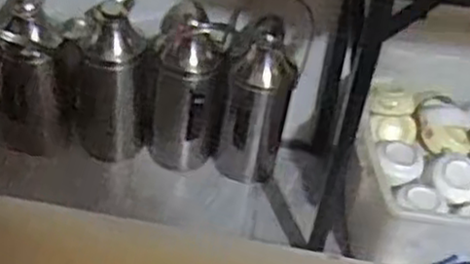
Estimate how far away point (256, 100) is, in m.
1.61
